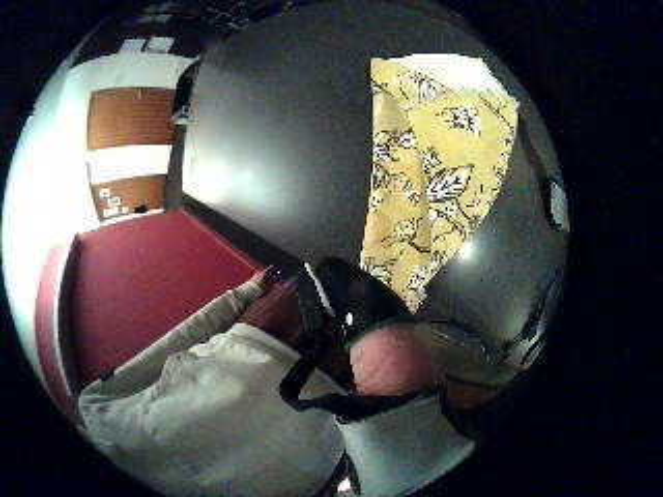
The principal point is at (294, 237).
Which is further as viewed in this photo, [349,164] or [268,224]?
[268,224]

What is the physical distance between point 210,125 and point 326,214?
0.410 metres

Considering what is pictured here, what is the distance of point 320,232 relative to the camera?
27.6 centimetres

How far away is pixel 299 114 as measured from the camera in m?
0.228

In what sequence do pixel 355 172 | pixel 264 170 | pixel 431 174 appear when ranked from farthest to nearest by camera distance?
pixel 264 170 > pixel 355 172 > pixel 431 174

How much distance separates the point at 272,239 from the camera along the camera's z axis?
343 mm

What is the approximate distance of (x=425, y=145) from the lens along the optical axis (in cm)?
13.7

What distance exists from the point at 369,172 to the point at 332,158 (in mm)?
60

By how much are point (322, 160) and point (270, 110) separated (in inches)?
5.94

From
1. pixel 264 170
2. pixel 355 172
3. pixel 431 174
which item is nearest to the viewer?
pixel 431 174

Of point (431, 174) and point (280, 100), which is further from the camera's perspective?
point (280, 100)

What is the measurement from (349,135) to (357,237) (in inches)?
6.06

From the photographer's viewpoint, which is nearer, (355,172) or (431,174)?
(431,174)

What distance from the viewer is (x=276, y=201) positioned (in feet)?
1.012

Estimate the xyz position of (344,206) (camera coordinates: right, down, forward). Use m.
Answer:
(0.078, -0.049, 0.238)

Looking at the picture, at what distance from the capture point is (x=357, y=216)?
0.232 metres

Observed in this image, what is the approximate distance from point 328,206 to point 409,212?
0.121 meters

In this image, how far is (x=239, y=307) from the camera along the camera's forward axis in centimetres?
48.3

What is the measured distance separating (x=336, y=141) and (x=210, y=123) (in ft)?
1.229

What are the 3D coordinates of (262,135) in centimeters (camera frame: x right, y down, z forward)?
(-6.3, -20.2, 28.0)

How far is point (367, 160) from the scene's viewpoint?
0.651 feet

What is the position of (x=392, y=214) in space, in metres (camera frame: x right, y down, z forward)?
(0.124, -0.030, 0.183)

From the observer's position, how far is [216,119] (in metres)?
0.337
